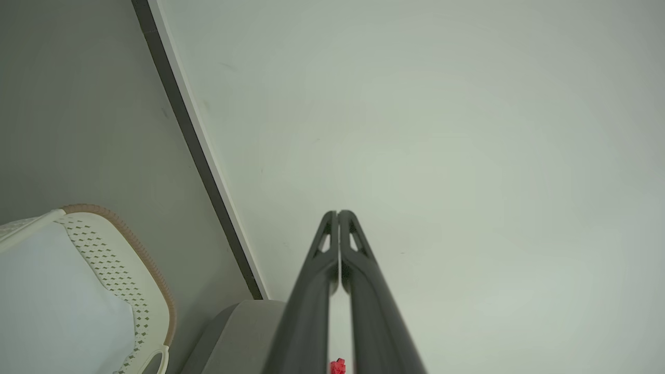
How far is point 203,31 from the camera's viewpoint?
1.896ft

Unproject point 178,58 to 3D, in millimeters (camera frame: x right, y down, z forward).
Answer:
(-381, -345, 608)

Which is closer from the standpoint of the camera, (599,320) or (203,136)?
(203,136)

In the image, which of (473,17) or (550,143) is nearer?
(473,17)

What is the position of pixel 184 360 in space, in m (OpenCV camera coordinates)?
(-0.390, 0.423, 0.641)

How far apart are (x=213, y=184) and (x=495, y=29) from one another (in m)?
0.819

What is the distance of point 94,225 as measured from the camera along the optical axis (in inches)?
13.91

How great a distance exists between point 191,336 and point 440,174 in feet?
2.673

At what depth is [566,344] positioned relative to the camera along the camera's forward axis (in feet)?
3.163

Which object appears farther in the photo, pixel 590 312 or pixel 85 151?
pixel 590 312

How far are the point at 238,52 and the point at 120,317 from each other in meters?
0.605

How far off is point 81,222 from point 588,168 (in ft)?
3.575

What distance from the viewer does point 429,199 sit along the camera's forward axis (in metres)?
0.735

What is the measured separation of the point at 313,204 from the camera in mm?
776

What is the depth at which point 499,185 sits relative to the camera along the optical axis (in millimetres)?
694

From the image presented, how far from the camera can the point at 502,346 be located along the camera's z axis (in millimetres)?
1014

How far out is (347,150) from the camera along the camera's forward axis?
0.686 meters

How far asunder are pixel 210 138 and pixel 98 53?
287 mm

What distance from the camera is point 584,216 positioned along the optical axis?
2.328 feet

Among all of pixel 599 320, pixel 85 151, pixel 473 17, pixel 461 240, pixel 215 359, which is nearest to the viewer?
pixel 85 151

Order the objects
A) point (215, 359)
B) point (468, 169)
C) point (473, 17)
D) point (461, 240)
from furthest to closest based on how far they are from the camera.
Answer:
point (461, 240), point (468, 169), point (215, 359), point (473, 17)

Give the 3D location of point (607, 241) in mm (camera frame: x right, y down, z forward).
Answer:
(846, 132, 739)

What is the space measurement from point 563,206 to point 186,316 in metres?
1.096
